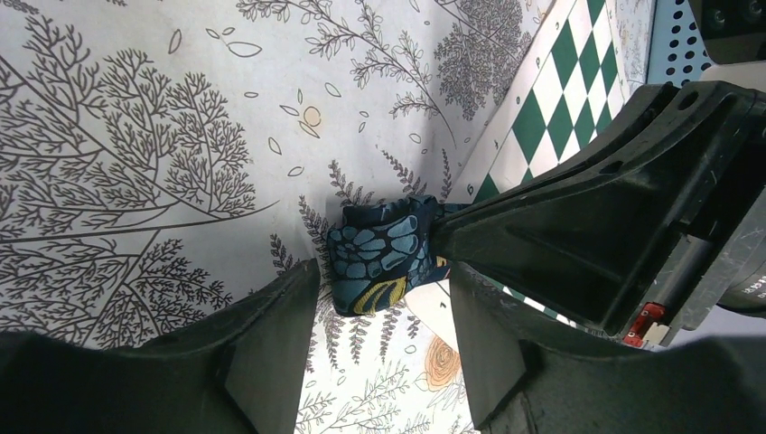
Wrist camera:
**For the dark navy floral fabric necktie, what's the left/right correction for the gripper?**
Right 0.002 m.

